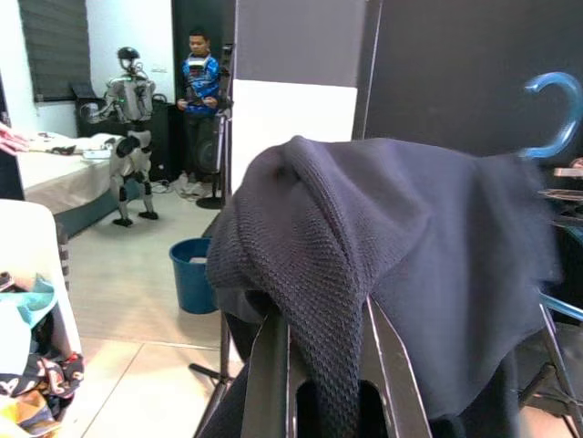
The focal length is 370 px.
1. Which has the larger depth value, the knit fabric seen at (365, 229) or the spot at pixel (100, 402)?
spot at pixel (100, 402)
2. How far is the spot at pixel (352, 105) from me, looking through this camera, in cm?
103.8
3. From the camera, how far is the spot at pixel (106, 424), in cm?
106.2
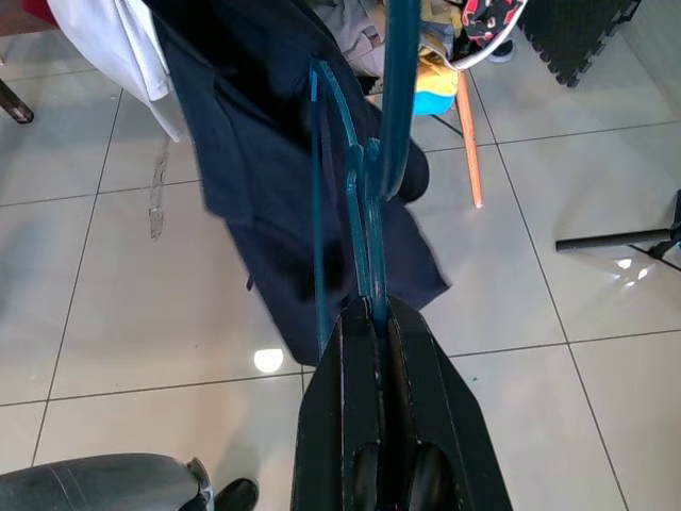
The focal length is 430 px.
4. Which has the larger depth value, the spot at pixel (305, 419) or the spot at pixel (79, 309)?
spot at pixel (79, 309)
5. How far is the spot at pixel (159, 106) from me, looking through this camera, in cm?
54.2
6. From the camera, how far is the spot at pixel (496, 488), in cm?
6.1
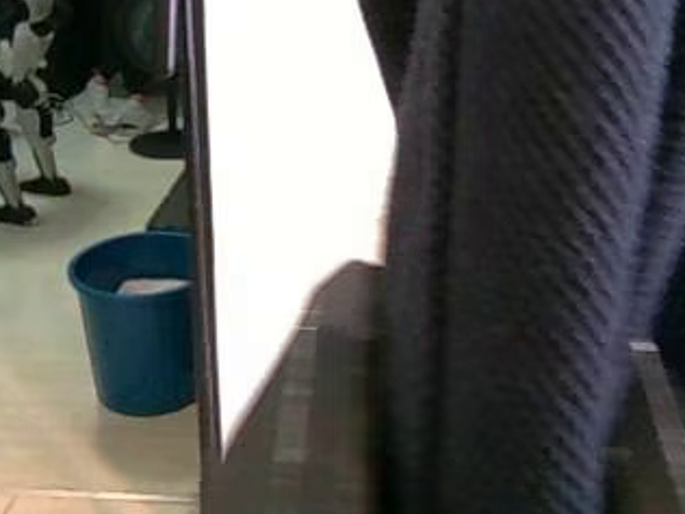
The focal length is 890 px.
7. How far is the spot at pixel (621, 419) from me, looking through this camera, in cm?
7.1
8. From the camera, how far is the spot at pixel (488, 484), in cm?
6.5
